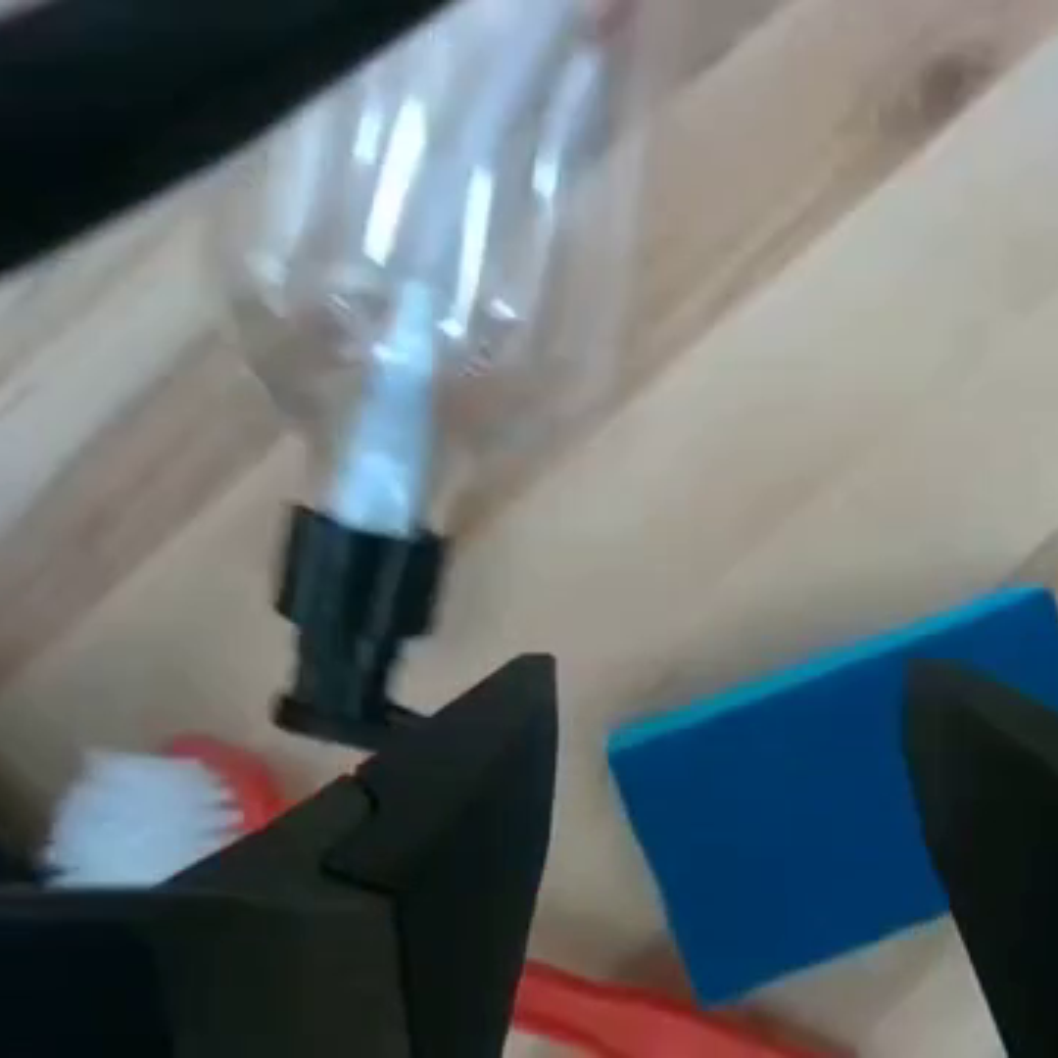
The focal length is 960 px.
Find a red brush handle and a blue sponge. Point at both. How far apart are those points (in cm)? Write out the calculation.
Red brush handle: at (633, 1012), depth ≈ 21.9 cm
Blue sponge: at (765, 789), depth ≈ 21.2 cm
Difference in the image plane ≈ 6.1 cm
Depth difference = 21.9 - 21.2 = 0.7 cm
Distance = sqrt(difference in the image plane^2 + depth difference^2) = sqrt(6.1^2 + 0.7^2) = 6.1 cm
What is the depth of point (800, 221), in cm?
21.4
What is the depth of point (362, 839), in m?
0.064
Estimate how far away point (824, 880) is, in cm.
21.4
